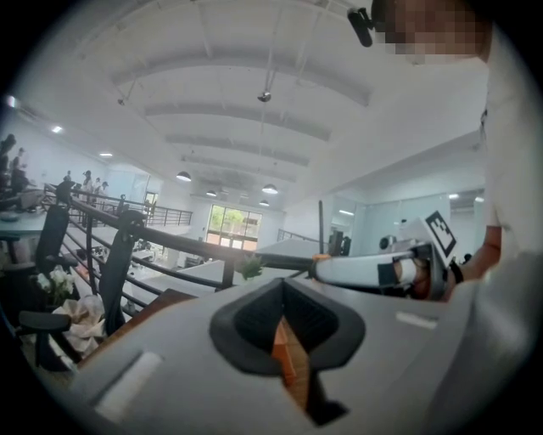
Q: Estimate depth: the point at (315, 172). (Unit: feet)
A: Approximately 12.3 ft
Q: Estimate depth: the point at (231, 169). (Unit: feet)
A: Approximately 17.4 ft
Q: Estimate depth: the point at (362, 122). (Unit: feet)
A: Approximately 5.9 ft
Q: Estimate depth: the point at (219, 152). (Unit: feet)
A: Approximately 13.9 ft
